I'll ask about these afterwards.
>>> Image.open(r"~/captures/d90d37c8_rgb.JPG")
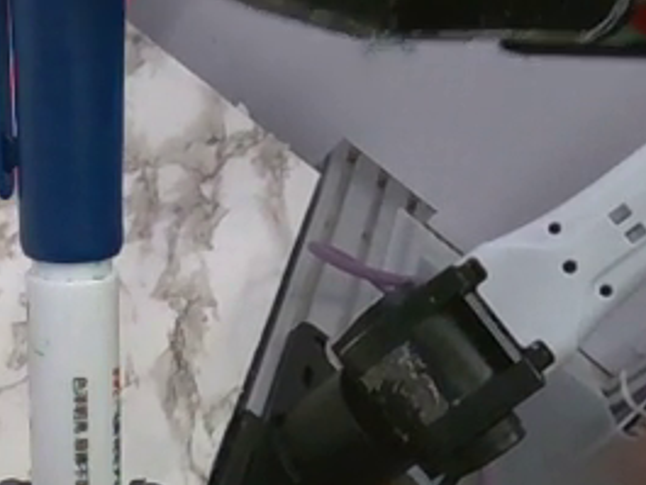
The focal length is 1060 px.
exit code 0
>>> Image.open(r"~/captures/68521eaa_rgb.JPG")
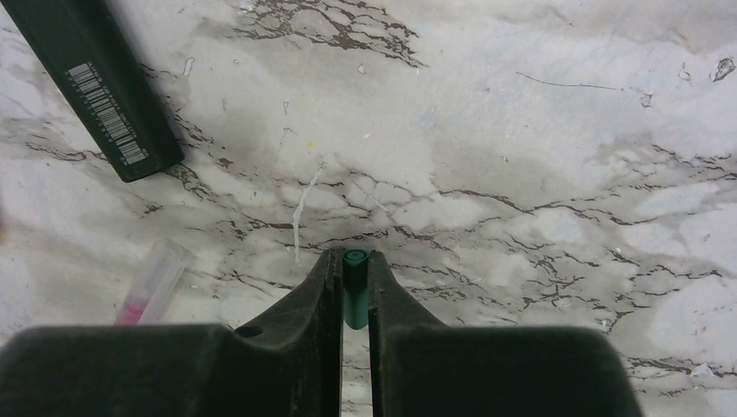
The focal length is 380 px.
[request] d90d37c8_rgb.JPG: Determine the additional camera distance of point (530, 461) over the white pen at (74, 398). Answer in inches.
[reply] My estimate is 24.2 in.
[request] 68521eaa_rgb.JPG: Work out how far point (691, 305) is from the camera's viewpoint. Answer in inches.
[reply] It's roughly 6.3 in from the lens.
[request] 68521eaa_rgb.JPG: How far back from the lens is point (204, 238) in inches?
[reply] Its depth is about 5.9 in.
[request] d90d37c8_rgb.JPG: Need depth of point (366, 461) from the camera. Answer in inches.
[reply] It's roughly 21.0 in from the lens.
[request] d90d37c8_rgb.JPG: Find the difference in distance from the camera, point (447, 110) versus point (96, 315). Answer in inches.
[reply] Point (447, 110) is 26.8 in farther back.
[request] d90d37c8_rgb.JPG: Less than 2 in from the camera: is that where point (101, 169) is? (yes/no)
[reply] No
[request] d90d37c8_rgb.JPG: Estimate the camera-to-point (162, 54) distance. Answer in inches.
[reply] About 29.5 in.
